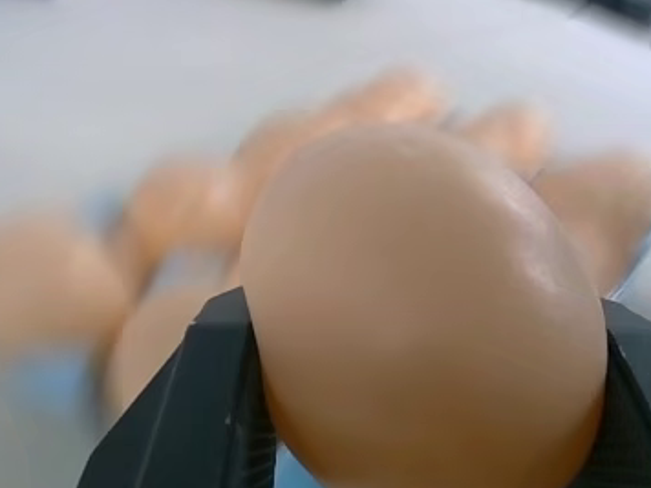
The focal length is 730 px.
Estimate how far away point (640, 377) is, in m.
0.072
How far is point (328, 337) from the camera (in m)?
0.075
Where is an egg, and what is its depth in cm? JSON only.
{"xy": [426, 315], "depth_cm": 7.2}
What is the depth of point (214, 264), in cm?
19.4
